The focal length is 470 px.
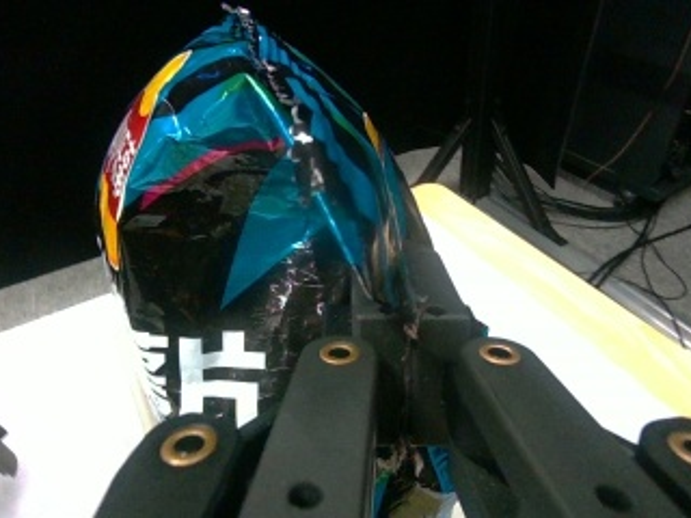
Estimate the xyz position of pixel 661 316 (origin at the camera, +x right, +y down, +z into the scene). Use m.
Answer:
(0.796, 0.144, 1.174)

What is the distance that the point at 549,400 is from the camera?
61 mm

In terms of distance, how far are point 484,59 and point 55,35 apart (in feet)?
3.389

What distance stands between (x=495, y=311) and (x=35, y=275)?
1.023 m

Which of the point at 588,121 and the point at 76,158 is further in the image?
the point at 588,121

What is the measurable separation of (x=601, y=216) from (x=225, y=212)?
1621 millimetres

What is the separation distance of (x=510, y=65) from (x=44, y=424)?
1.391 m

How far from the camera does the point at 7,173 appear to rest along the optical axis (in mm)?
891

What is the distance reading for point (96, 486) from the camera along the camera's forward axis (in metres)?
0.335

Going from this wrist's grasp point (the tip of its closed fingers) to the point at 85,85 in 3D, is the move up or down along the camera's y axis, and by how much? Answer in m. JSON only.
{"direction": "up", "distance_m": 0.332}

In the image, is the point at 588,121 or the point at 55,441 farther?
the point at 588,121

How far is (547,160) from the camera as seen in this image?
1.408 metres

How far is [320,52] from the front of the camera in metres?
1.157

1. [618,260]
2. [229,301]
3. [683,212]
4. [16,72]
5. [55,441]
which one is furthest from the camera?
[683,212]

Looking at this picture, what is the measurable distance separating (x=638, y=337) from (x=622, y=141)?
113.2 centimetres

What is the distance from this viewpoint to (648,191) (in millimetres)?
1389

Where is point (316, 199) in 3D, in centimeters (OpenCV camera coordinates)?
(-0.6, -1.1, 9.1)

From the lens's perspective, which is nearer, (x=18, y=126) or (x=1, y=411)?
(x=1, y=411)

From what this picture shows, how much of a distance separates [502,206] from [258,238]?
156.9 cm

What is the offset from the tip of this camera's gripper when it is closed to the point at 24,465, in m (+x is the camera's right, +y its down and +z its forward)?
(-0.251, 0.150, 0.240)

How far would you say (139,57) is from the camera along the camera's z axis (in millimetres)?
893

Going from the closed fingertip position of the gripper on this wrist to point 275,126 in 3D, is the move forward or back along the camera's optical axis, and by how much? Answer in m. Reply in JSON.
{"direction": "back", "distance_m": 0.021}

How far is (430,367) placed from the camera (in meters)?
0.081

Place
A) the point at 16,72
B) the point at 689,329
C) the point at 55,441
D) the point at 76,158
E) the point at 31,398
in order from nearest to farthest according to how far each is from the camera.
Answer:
the point at 55,441
the point at 31,398
the point at 16,72
the point at 76,158
the point at 689,329

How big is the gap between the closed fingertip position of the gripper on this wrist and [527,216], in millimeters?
1459

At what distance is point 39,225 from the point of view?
0.976 m

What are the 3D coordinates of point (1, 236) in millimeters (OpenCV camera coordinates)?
(-703, -46, 950)
